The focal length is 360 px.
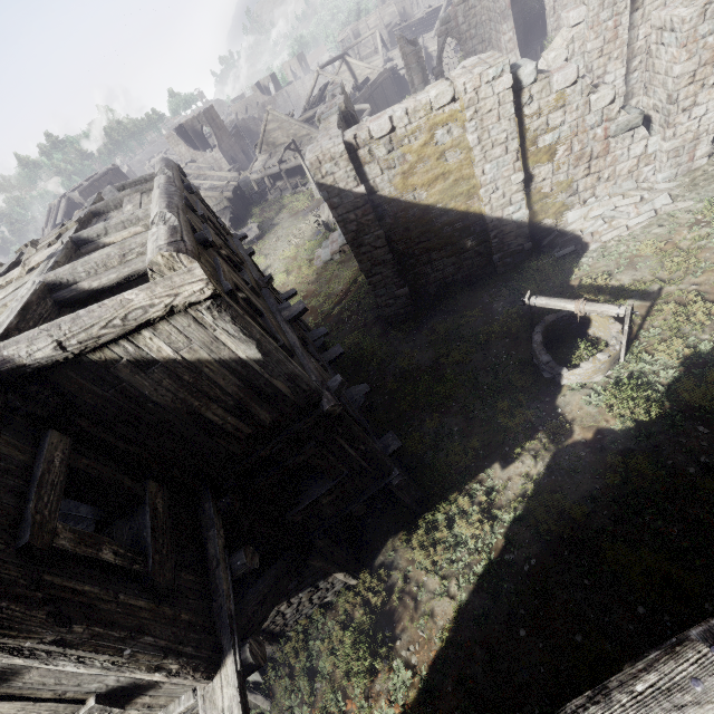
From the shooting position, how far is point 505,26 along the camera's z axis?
69.2 ft

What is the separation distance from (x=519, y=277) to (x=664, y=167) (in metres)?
5.14

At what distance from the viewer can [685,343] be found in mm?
8031

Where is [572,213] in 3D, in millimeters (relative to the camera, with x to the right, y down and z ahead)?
(7469, -4960, 12352)

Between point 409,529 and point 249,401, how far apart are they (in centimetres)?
604

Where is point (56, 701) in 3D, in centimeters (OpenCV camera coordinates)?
(-247, 283, 294)

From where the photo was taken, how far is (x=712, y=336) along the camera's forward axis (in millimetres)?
7914

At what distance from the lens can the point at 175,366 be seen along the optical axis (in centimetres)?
438

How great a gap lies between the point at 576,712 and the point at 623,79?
766 inches

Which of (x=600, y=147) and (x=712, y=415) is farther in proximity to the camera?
(x=600, y=147)

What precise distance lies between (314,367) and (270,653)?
7188mm

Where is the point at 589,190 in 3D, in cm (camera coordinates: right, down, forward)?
(780, -560, 1198)

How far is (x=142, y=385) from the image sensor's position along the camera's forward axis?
4.32 meters

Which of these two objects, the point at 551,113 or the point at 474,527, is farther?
the point at 551,113

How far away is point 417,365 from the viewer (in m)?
13.4

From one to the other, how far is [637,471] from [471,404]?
4.28 metres

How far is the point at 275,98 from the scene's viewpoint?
77.6 m

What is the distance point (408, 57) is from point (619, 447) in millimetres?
27493

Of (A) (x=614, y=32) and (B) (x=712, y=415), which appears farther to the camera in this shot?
(A) (x=614, y=32)

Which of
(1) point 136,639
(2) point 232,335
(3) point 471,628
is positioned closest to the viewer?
(1) point 136,639

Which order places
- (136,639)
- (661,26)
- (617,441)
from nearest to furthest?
(136,639)
(617,441)
(661,26)

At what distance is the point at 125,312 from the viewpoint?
383 centimetres

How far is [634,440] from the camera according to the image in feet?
24.3
